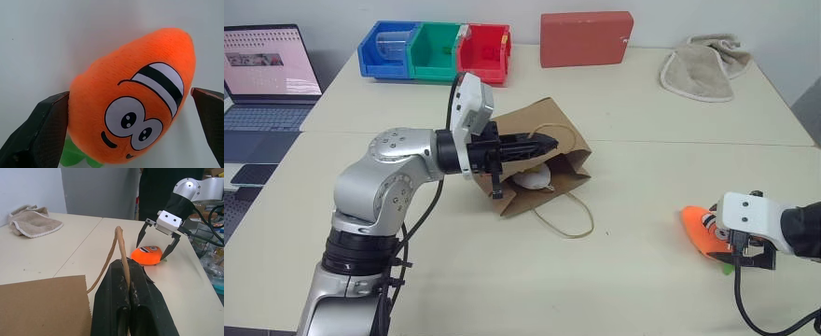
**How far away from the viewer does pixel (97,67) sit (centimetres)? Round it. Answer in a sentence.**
In camera coordinates, pixel (97,67) has a depth of 9 cm.

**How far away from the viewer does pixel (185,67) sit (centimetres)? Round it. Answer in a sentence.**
In camera coordinates, pixel (185,67) has a depth of 9 cm.

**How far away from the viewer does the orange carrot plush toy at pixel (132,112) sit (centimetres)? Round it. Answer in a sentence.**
In camera coordinates, the orange carrot plush toy at pixel (132,112) has a depth of 9 cm.

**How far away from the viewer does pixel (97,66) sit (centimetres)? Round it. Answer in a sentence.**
In camera coordinates, pixel (97,66) has a depth of 9 cm.

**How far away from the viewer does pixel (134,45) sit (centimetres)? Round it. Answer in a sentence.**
In camera coordinates, pixel (134,45) has a depth of 9 cm.

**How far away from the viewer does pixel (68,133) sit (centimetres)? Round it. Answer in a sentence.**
In camera coordinates, pixel (68,133) has a depth of 9 cm.

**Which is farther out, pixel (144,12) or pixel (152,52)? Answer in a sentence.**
Between pixel (144,12) and pixel (152,52), the object deeper in the scene is pixel (144,12).

